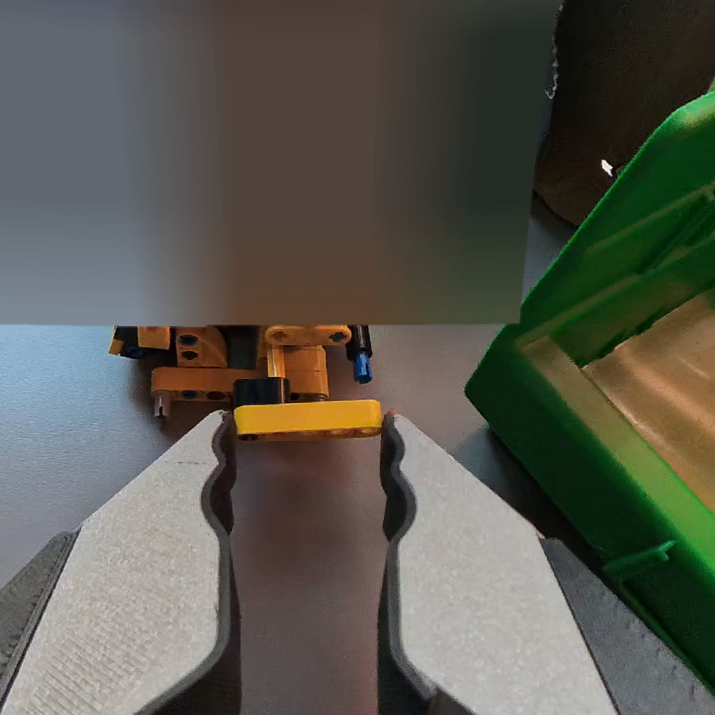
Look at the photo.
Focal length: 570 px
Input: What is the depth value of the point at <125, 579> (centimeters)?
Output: 7.7 centimeters.
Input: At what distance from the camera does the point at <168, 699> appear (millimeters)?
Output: 59 millimeters.
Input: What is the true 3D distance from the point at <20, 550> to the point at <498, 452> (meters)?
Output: 0.149 meters.
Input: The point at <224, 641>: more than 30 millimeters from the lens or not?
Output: Yes.
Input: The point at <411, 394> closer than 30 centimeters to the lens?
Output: Yes.
